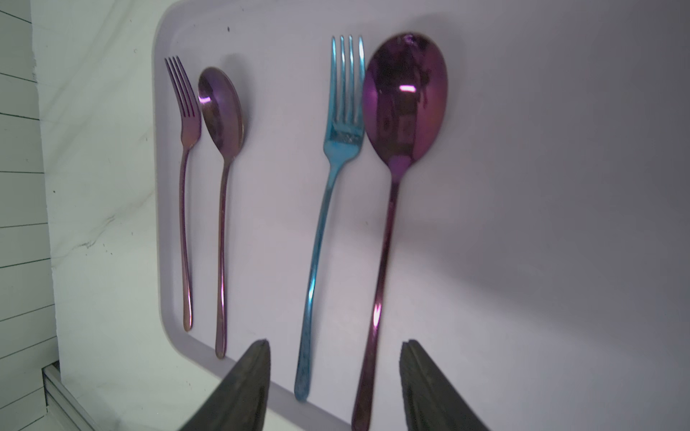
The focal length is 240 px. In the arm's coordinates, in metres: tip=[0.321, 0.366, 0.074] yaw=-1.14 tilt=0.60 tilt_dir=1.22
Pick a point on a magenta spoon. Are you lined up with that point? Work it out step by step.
Magenta spoon: pixel (405, 100)
Where the gripper would land if lowered vertically: (377, 304)
Error right in the picture: about 0.018 m
Error up in the picture: about 0.097 m
Picture right, in the arm's axes = (cos(yaw), sin(yaw)) = (cos(-1.14), sin(-1.14)) = (0.418, -0.909)
Picture up, in the arm's axes = (-sin(yaw), cos(yaw)) = (0.909, 0.418)
Move = error right * picture right + error up * picture up = 0.018 * (0.418, -0.909) + 0.097 * (0.909, 0.418) = (0.096, 0.024) m
New position = tip + move = (0.321, 0.366) + (0.096, 0.024) = (0.417, 0.390) m
Distance to move = sqrt(0.096^2 + 0.024^2) = 0.099 m
Lined up (within 0.02 m)? 0.099 >= 0.02, so no
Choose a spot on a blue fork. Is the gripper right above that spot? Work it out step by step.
Blue fork: pixel (324, 208)
Where the gripper would land if lowered vertically: (377, 304)
Error right in the picture: about -0.033 m
Error up in the picture: about 0.052 m
Picture right, in the arm's axes = (cos(yaw), sin(yaw)) = (cos(-1.14), sin(-1.14)) = (0.418, -0.909)
Picture up, in the arm's axes = (-sin(yaw), cos(yaw)) = (0.909, 0.418)
Move = error right * picture right + error up * picture up = -0.033 * (0.418, -0.909) + 0.052 * (0.909, 0.418) = (0.033, 0.052) m
New position = tip + move = (0.321, 0.366) + (0.033, 0.052) = (0.354, 0.418) m
Distance to move = sqrt(0.033^2 + 0.052^2) = 0.062 m
Lined up (within 0.02 m)? 0.062 >= 0.02, so no
